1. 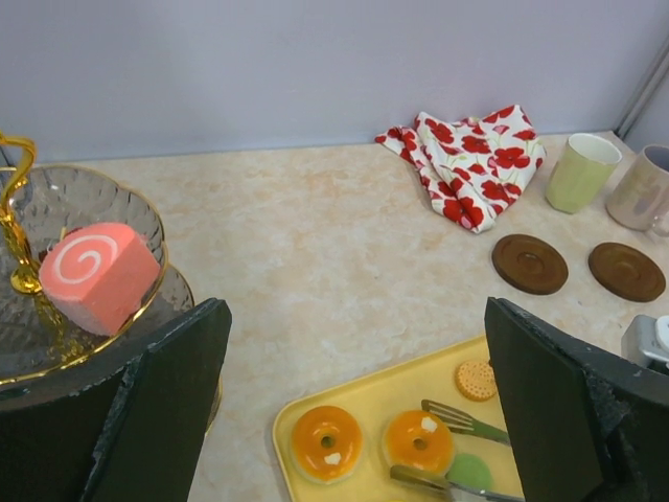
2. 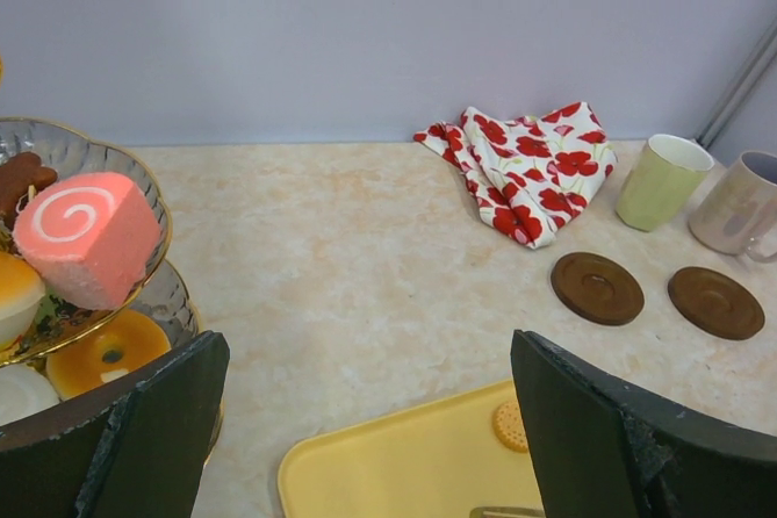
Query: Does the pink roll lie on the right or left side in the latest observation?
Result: left
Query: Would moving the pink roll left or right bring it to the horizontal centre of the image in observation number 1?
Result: right
